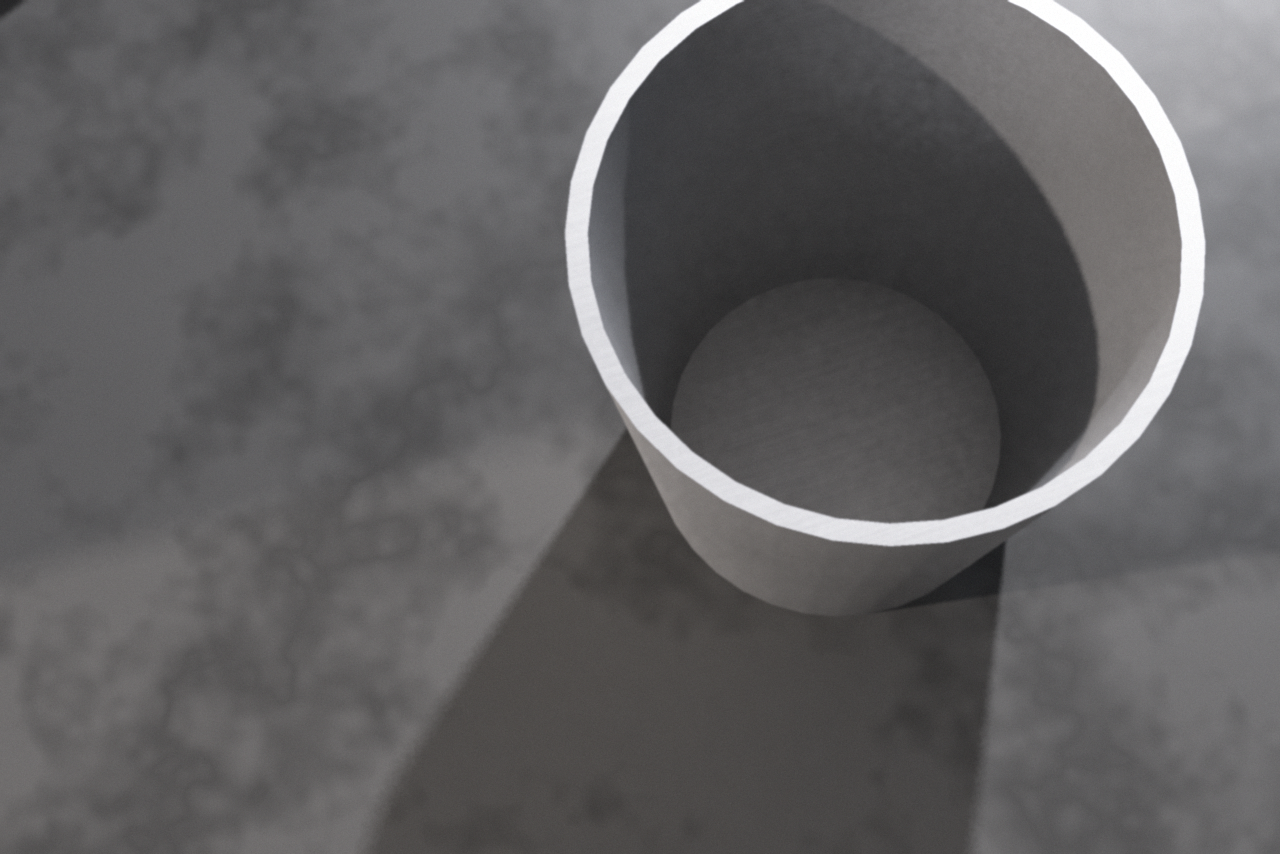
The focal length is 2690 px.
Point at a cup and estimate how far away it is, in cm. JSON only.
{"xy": [879, 280], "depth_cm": 45.0}
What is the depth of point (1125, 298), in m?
0.385
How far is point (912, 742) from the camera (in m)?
0.432
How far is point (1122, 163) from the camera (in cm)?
37.9
